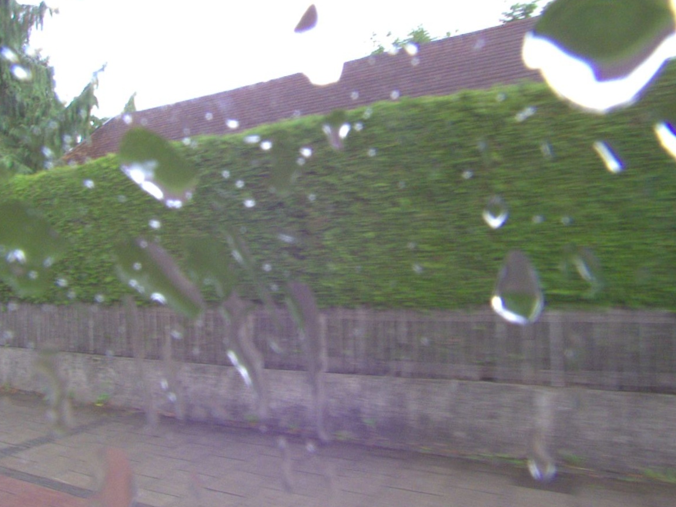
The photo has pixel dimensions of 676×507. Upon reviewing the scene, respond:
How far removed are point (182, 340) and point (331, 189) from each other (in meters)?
2.10

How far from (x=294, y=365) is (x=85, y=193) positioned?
122 inches

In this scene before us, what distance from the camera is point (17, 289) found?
262 inches

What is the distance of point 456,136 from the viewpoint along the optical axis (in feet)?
14.6

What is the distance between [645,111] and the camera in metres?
3.99

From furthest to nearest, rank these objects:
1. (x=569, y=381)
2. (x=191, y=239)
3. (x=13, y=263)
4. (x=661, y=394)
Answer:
(x=13, y=263)
(x=191, y=239)
(x=569, y=381)
(x=661, y=394)

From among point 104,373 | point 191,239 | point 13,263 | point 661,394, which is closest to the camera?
point 661,394

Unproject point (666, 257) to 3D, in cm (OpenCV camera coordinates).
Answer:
(207, 3, 386)

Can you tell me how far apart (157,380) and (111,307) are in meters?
0.99

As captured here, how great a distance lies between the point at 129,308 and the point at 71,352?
1.08 meters

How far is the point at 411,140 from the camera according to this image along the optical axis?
4.63 metres

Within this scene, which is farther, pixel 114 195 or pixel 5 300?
pixel 5 300

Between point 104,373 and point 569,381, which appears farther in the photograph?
point 104,373

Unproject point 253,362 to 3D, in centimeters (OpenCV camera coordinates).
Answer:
(-77, 95, 513)

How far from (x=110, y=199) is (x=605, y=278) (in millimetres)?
4664

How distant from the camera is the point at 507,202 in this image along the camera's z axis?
420 centimetres

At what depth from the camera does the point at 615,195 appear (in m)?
3.97

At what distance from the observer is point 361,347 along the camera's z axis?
475 cm

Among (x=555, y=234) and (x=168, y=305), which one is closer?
(x=555, y=234)

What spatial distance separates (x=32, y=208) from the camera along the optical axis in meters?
6.55

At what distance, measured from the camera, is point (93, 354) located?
237 inches

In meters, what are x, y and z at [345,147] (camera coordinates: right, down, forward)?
(0.05, -0.84, 4.79)

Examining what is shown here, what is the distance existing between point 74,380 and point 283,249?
120 inches
